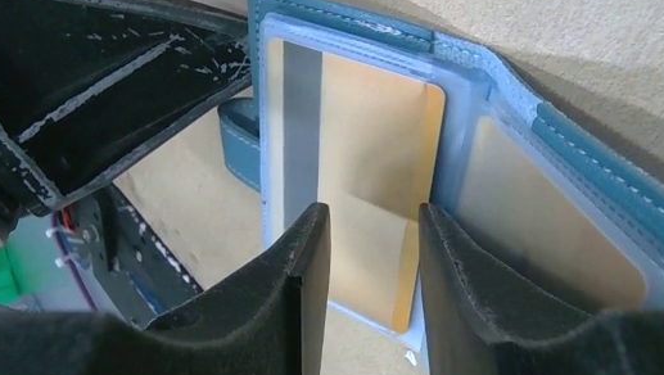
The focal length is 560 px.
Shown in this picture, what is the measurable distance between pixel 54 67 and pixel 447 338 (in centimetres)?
13.1

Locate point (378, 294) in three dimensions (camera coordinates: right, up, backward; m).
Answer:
(0.014, -0.032, -0.171)

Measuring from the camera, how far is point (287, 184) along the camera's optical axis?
17.7 centimetres

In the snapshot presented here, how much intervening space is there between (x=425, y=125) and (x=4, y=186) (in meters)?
0.118

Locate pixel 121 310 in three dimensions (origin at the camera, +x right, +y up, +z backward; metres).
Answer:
(-0.161, -0.094, -0.450)

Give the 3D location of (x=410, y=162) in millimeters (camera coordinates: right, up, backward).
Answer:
(20, 7, -142)

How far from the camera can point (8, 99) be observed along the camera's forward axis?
0.156 metres

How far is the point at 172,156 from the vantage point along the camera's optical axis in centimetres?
29.4

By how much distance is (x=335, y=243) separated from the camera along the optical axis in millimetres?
174

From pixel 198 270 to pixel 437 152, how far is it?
219 mm

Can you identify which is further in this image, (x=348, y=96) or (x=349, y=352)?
(x=349, y=352)

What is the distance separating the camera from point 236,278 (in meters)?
0.097

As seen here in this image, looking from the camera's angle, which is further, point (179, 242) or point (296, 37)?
point (179, 242)

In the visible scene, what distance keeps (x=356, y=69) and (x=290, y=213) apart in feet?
0.197

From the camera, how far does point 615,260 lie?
0.112 m

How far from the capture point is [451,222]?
0.124m

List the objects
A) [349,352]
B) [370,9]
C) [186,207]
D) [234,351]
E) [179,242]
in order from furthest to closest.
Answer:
[179,242] > [186,207] > [349,352] > [370,9] > [234,351]

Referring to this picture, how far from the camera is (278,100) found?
162mm

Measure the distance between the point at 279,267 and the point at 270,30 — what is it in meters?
0.077

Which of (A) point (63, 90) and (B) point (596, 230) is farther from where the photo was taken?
(A) point (63, 90)

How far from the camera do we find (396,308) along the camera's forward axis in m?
0.169

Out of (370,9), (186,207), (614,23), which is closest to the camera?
(614,23)
